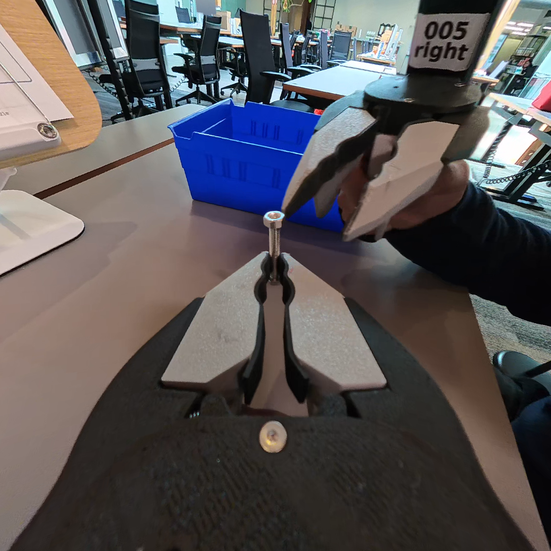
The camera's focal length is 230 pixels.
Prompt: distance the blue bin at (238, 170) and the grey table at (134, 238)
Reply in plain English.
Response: ~6.3 inches

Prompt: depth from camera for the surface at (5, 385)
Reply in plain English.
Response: Somewhere near 6.6 inches.

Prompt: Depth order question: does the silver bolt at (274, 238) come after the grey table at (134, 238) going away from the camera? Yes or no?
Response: No.

